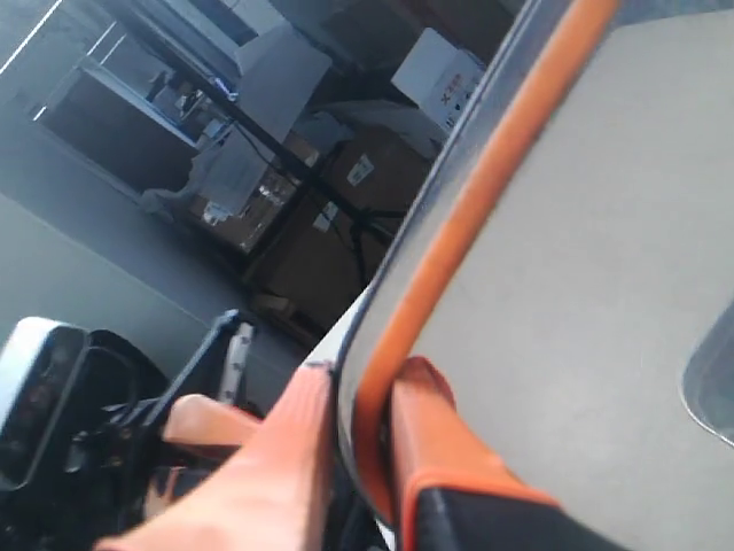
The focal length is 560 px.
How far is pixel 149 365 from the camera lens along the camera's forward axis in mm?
1234

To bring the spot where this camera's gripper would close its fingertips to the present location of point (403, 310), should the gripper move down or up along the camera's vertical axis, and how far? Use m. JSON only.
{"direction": "up", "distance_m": 0.021}

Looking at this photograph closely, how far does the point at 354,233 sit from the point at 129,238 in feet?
2.22

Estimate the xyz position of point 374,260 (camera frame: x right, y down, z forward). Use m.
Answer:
(0.029, 0.027, 1.790)

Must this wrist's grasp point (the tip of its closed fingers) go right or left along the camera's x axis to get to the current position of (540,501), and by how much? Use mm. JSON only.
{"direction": "right", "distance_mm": 22}

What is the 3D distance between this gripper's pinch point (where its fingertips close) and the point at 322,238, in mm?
1756

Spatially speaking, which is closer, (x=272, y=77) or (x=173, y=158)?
(x=272, y=77)

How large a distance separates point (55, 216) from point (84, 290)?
20.6 cm

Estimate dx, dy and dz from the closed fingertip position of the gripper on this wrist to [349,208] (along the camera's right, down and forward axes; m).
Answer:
(-0.047, -0.160, 1.553)

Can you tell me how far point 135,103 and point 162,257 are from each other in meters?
1.04

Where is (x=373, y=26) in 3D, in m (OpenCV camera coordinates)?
(0.027, -0.745, 1.883)

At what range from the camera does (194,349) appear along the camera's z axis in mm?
1492

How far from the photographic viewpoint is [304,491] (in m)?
0.07

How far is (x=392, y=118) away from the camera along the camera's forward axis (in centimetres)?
182.6

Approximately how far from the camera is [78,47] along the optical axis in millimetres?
2403

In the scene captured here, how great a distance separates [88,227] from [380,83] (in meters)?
0.95

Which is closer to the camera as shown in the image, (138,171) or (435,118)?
(435,118)

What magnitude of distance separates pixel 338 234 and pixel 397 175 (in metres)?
0.31

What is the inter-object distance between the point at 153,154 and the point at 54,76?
48.2cm

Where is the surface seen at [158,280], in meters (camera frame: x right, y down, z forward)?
(-0.554, 0.078, 1.524)

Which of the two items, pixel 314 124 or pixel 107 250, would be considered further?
pixel 314 124

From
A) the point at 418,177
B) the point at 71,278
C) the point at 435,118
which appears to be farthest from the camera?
the point at 418,177

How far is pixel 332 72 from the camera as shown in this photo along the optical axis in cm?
207.7

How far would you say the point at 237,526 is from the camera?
6.3 cm

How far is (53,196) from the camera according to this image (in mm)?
1534

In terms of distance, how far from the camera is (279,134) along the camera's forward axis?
1843mm

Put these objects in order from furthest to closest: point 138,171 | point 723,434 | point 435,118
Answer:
1. point 138,171
2. point 435,118
3. point 723,434
